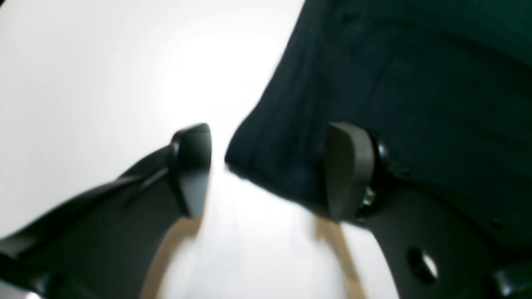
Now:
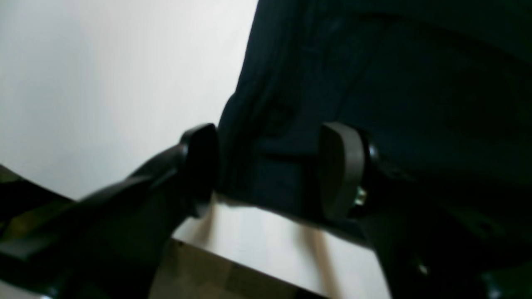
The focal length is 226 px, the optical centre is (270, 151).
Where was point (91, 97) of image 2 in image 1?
out of view
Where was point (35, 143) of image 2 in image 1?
out of view
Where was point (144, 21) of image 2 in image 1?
out of view
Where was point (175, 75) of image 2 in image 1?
out of view
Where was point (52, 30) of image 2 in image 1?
out of view
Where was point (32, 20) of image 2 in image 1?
out of view
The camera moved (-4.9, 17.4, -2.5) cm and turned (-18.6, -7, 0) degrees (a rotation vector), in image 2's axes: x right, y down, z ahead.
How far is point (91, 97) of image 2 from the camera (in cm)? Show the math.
In image 1: out of view, so can't triangulate
Depth ≈ 17.3 cm
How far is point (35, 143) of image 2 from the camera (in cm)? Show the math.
In image 1: out of view, so can't triangulate
Depth ≈ 17.7 cm
